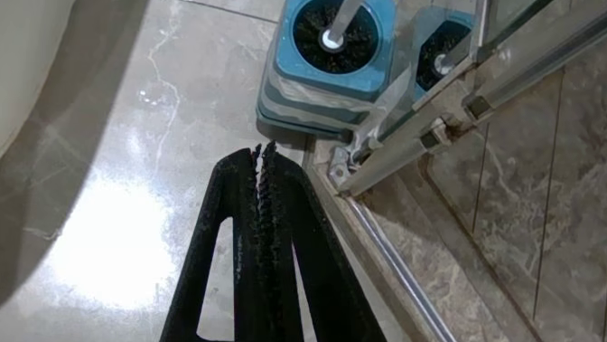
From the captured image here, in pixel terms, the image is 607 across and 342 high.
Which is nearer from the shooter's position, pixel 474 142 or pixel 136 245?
pixel 136 245

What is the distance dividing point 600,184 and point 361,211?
27.5cm

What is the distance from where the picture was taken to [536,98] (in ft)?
2.27

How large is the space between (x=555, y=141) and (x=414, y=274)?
0.23m

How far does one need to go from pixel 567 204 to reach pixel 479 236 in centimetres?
10.8

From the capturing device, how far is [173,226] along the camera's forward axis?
594mm

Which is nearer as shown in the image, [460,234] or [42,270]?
[42,270]

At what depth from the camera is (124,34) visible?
0.63m

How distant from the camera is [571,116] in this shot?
2.310 ft

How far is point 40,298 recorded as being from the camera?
21.45 inches

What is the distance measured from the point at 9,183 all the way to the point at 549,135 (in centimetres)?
58.6

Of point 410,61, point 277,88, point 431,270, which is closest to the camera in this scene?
point 410,61

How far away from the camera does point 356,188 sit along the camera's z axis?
0.56 meters

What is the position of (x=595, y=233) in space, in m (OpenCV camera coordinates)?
(0.303, 0.068, 0.676)

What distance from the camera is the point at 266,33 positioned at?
0.68 metres

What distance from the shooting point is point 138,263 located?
57.7 cm

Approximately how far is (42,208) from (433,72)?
400 millimetres

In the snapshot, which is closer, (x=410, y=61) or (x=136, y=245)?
(x=410, y=61)

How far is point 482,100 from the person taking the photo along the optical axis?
339 mm

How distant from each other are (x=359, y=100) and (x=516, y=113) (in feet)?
0.81

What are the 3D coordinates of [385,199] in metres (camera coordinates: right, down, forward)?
(0.079, 0.029, 0.616)

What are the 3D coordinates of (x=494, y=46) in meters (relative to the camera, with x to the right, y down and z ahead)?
(0.096, -0.064, 0.327)

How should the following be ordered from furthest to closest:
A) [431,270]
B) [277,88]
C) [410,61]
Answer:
[431,270] → [277,88] → [410,61]
